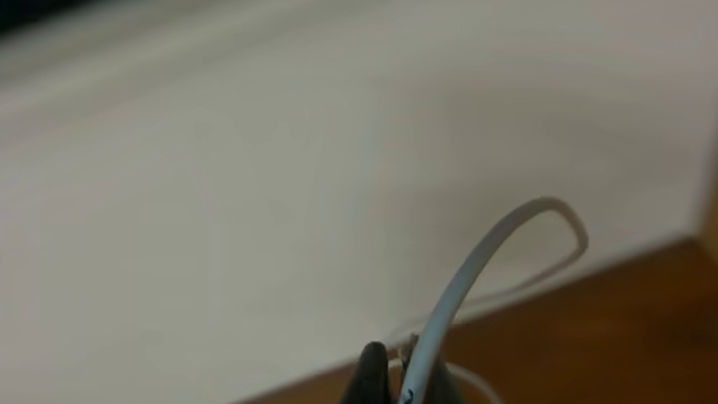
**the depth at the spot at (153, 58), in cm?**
27.3 cm

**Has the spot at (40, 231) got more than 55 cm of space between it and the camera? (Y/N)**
N

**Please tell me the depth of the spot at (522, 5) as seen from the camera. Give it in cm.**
29.4 cm

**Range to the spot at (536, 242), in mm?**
459 mm

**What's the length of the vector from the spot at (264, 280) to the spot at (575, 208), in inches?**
10.7 in

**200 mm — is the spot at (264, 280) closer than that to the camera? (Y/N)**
N

